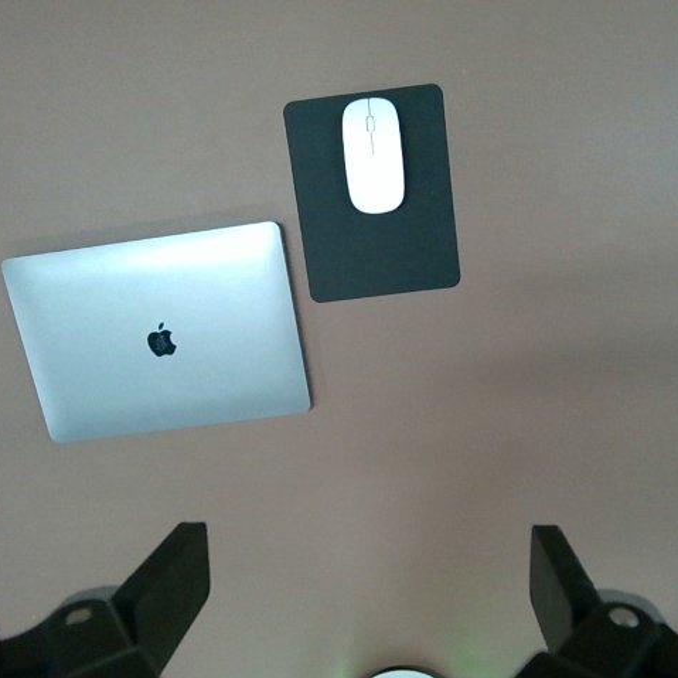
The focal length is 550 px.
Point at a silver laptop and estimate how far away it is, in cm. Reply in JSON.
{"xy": [170, 331], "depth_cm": 59.9}
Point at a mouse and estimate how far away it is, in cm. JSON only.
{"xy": [372, 140], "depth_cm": 54.8}
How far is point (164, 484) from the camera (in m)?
0.64
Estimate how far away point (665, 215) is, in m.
0.58
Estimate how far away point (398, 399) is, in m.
0.62
